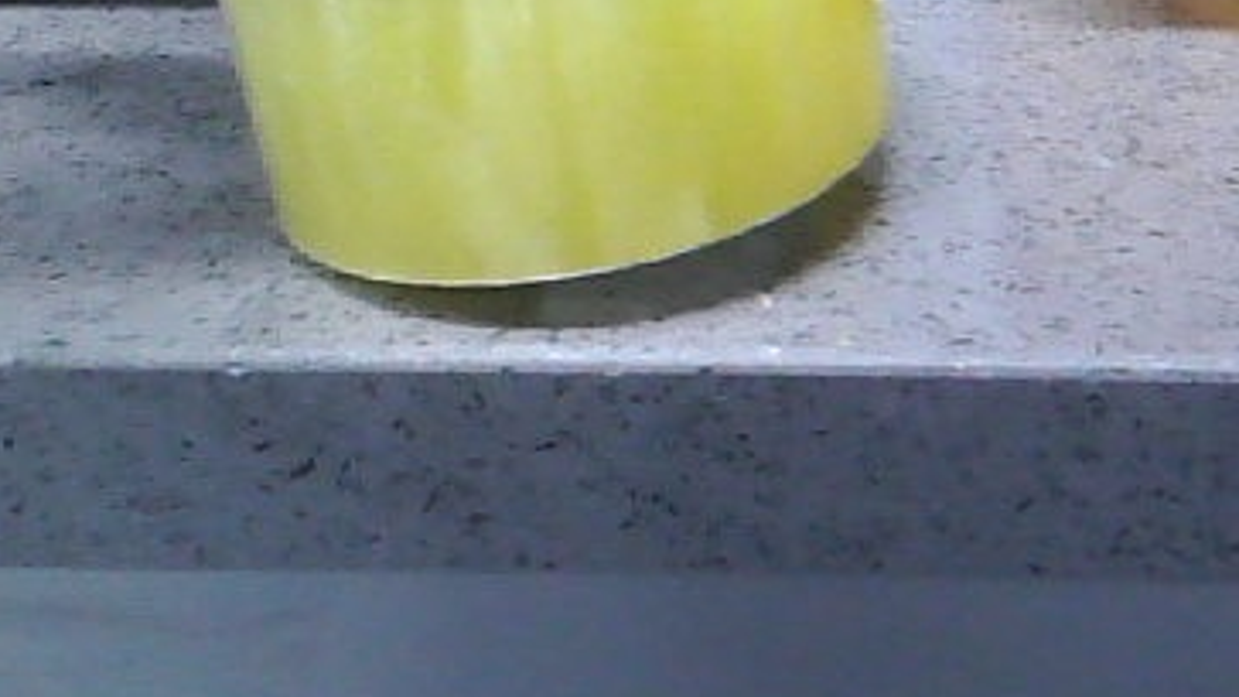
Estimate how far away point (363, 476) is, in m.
0.260
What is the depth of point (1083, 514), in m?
0.260
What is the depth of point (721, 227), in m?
0.261
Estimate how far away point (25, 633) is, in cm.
29.7
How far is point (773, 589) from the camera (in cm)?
29.2
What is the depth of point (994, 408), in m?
0.253
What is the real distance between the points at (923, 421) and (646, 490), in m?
0.044
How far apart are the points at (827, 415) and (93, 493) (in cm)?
11.6
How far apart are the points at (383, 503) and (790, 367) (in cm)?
6.8
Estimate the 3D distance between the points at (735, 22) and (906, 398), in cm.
6.2
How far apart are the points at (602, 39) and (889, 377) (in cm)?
6.6
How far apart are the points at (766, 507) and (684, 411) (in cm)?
2.1
